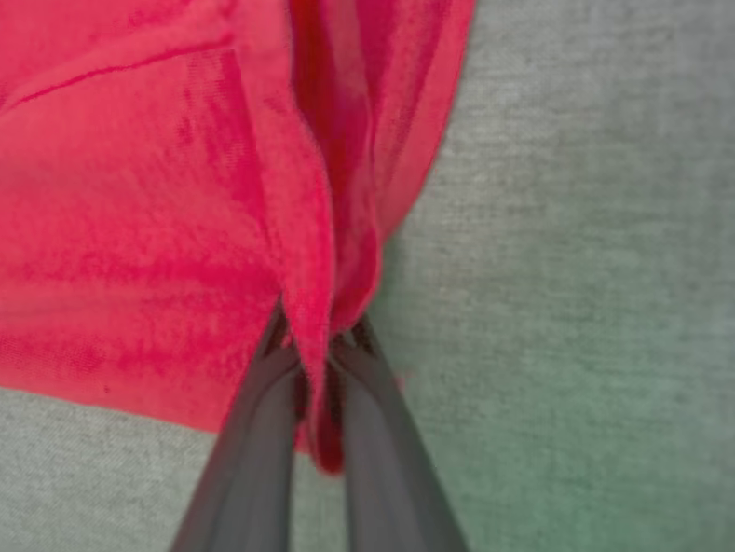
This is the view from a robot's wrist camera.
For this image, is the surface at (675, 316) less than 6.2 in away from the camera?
yes

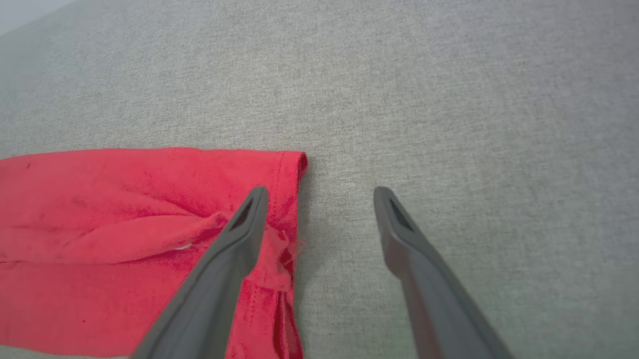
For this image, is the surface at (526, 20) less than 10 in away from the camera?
yes

